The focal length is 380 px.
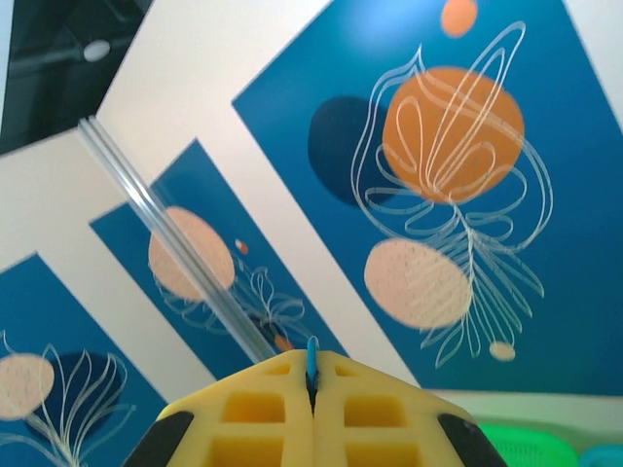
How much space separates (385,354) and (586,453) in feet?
1.05

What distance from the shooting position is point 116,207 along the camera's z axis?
2.780ft

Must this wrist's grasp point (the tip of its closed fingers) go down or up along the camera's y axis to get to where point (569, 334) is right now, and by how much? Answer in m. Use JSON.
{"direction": "down", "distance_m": 0.097}

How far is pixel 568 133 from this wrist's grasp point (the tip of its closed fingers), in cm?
40.4

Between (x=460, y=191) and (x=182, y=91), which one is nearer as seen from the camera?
(x=460, y=191)

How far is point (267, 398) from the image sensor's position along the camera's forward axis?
72 millimetres

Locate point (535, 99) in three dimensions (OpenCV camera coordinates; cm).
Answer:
(22.5, -13.3, 37.7)

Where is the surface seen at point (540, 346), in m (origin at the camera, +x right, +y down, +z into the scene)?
(0.320, 0.157, 0.524)

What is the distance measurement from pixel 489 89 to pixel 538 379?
0.42 metres

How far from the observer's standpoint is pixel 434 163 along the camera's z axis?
471 millimetres

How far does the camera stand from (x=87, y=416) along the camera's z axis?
0.70 metres

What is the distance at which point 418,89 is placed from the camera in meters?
0.43

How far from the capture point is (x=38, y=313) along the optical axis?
2.299ft

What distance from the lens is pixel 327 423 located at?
0.06 m

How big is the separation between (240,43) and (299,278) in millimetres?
420

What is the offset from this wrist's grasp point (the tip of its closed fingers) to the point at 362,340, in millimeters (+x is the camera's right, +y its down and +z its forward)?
(101, 172, 643)

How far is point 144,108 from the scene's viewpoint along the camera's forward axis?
732mm

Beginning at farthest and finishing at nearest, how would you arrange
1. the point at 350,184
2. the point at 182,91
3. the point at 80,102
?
the point at 80,102 > the point at 182,91 > the point at 350,184

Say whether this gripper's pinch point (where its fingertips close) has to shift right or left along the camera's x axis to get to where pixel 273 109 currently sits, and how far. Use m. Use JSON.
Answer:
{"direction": "left", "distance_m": 0.055}

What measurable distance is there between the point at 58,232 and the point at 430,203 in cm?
71.2

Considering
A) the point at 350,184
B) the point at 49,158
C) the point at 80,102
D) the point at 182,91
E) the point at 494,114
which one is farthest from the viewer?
the point at 80,102

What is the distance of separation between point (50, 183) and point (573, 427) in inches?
40.40

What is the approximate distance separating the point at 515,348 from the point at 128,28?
360.0 cm

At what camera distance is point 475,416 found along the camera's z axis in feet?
2.20

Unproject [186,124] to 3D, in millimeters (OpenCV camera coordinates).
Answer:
(-222, -198, 687)

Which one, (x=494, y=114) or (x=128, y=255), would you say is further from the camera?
(x=128, y=255)

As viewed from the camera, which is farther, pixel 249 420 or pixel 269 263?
pixel 269 263
